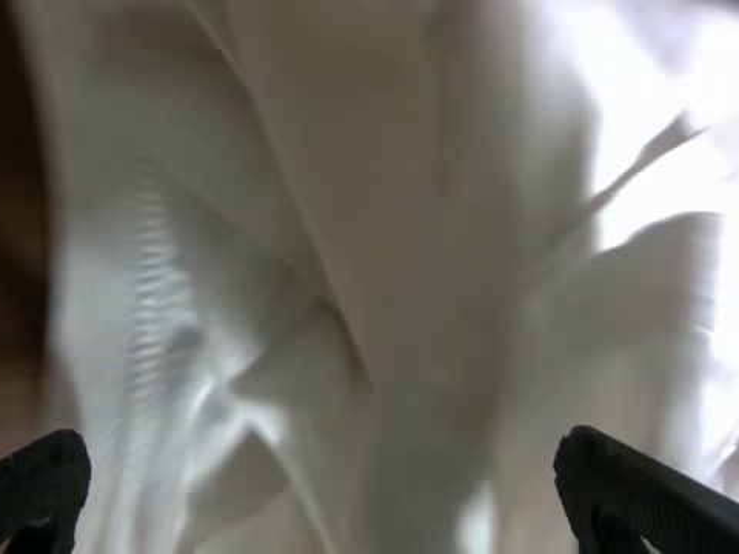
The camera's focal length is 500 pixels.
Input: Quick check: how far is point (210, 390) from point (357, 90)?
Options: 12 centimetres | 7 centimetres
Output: 7 centimetres
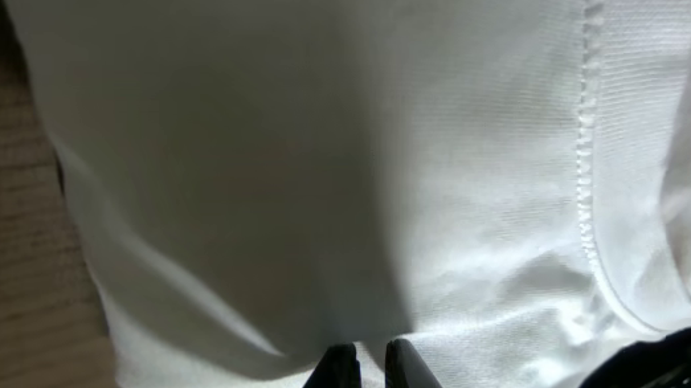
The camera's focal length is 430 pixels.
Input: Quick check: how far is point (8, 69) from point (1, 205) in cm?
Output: 3 centimetres
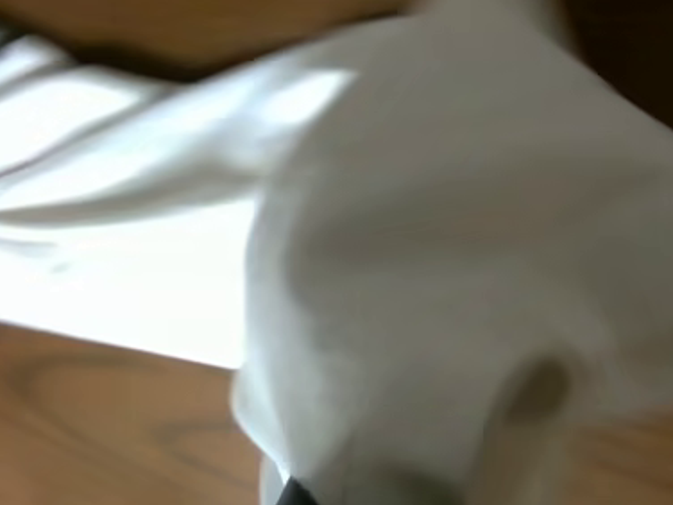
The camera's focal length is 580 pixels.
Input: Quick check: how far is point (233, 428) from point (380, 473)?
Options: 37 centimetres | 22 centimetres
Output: 22 centimetres
